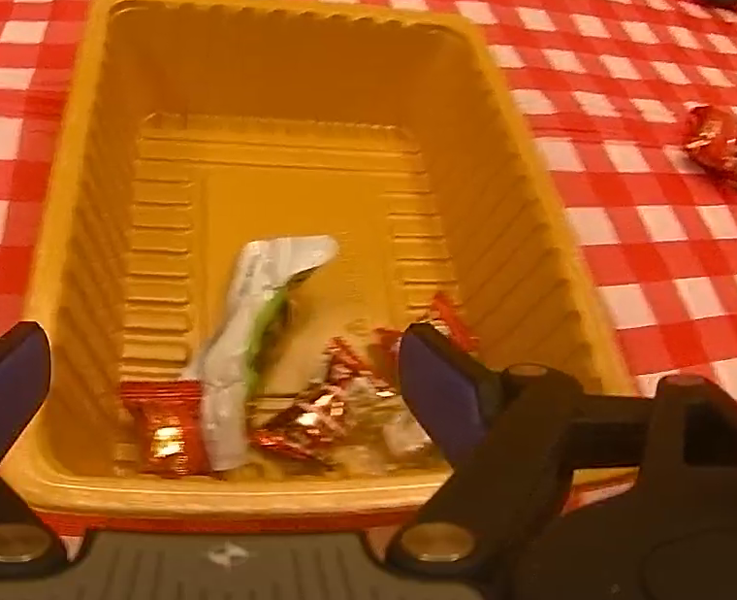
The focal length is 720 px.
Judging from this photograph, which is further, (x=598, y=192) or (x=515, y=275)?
(x=598, y=192)

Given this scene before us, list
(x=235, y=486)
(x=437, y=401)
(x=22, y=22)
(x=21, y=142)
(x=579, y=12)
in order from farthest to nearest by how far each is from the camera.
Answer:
(x=579, y=12), (x=22, y=22), (x=21, y=142), (x=235, y=486), (x=437, y=401)

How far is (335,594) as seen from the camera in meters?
0.061

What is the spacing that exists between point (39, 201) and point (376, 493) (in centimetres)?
22.2

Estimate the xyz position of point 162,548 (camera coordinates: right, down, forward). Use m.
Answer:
(-0.018, 0.024, 0.064)

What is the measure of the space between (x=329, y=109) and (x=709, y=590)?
1.214ft

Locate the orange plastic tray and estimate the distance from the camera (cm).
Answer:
(91, 118), 28.1 cm

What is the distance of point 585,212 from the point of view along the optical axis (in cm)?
41.2

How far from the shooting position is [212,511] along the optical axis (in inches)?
7.94

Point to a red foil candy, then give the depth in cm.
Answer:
[164,424], 25.4 cm

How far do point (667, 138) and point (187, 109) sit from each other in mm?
332

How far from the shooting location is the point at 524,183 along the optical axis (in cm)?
32.0

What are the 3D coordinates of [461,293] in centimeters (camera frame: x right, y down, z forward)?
(4.5, -0.2, 35.2)

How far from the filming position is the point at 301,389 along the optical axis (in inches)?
11.86

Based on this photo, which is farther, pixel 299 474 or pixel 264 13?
pixel 264 13

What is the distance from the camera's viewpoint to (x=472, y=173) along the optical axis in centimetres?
35.9

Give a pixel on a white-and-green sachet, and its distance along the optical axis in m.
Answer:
[251, 332], 0.277 m

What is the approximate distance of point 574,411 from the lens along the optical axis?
0.320ft

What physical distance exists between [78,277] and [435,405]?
0.560ft

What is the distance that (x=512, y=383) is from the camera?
0.111 meters
